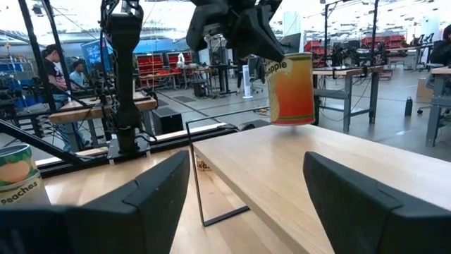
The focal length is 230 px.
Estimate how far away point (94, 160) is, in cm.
67.7
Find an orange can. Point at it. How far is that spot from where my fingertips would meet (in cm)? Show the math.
Where the fingertips would meet: pixel (247, 165), depth ≈ 10.9 cm
Orange can: pixel (289, 88), depth ≈ 32.4 cm
Ahead = object depth − fingertip depth = 32.4 − 10.9 = 21.5 cm
Right of the fingertips ≈ 8.2 cm
Down from the fingertips ≈ -7.4 cm
Straight-line distance = √(ahead² + right² + down²) = √(21.5² + 8.2² + (-7.4)²) = 24.2 cm
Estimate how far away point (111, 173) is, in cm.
61.6
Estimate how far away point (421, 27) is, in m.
4.571
